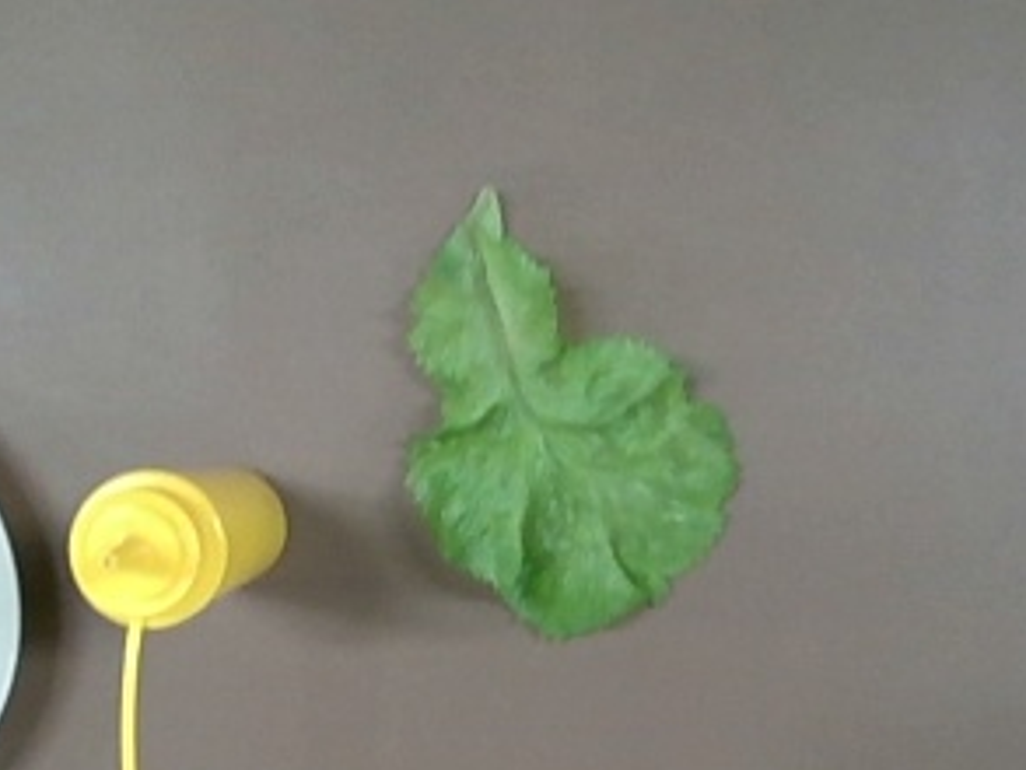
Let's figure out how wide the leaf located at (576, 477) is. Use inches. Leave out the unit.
5.6
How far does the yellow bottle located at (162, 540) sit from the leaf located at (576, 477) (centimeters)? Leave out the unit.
18.7
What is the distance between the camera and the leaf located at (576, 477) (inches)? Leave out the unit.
20.6
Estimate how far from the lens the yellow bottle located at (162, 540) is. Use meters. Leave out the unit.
0.395
